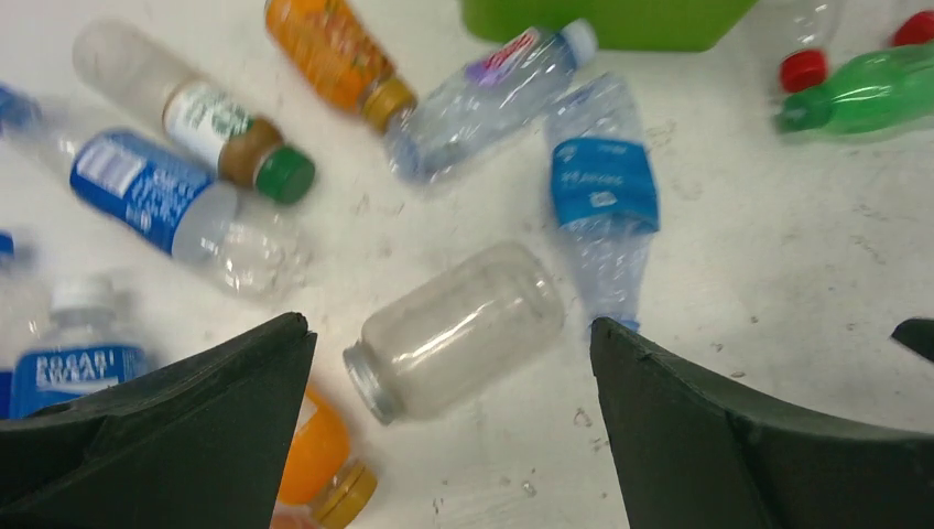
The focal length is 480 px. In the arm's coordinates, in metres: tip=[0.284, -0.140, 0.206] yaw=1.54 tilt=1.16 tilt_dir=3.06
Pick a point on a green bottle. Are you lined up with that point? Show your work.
Green bottle: pixel (877, 94)
Going straight down, the gripper lands at: (433, 367)
Error right in the picture ≈ 0.329 m
Error up in the picture ≈ 0.201 m
Picture right, in the arm's axes = (cos(yaw), sin(yaw)) = (cos(1.54), sin(1.54)) = (0.031, 1.000)
Picture up, in the arm's axes = (-sin(yaw), cos(yaw)) = (-1.000, 0.031)
Move = error right × picture right + error up × picture up = 0.329 × (0.031, 1.000) + 0.201 × (-1.000, 0.031) = (-0.191, 0.335) m
Goal = tip + move = (0.284, -0.140) + (-0.191, 0.335) = (0.093, 0.195) m
Length of the move = √((-0.191)² + 0.335²) = 0.386 m
Lined up (within 0.02 m)? 0.386 ≥ 0.02, so no
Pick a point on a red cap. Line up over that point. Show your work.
Red cap: pixel (802, 72)
Going straight down, the gripper lands at: (433, 367)
Error right in the picture ≈ 0.277 m
Error up in the picture ≈ 0.223 m
Picture right, in the arm's axes = (cos(yaw), sin(yaw)) = (cos(1.54), sin(1.54)) = (0.031, 1.000)
Picture up, in the arm's axes = (-sin(yaw), cos(yaw)) = (-1.000, 0.031)
Move = error right × picture right + error up × picture up = 0.277 × (0.031, 1.000) + 0.223 × (-1.000, 0.031) = (-0.214, 0.284) m
Goal = tip + move = (0.284, -0.140) + (-0.214, 0.284) = (0.070, 0.144) m
Length of the move = √((-0.214)² + 0.284²) = 0.356 m
Lined up before moving (within 0.02 m)? 0.356 ≥ 0.02, so no
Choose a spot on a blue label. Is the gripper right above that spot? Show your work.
Blue label: pixel (138, 182)
Going straight down, the gripper lands at: (433, 367)
Error right in the picture ≈ -0.184 m
Error up in the picture ≈ 0.105 m
Picture right, in the arm's axes = (cos(yaw), sin(yaw)) = (cos(1.54), sin(1.54)) = (0.031, 1.000)
Picture up, in the arm's axes = (-sin(yaw), cos(yaw)) = (-1.000, 0.031)
Move = error right × picture right + error up × picture up = -0.184 × (0.031, 1.000) + 0.105 × (-1.000, 0.031) = (-0.111, -0.181) m
Goal = tip + move = (0.284, -0.140) + (-0.111, -0.181) = (0.173, -0.321) m
Length of the move = √((-0.111)² + (-0.181)²) = 0.212 m
Lined up (within 0.02 m)? 0.212 ≥ 0.02, so no
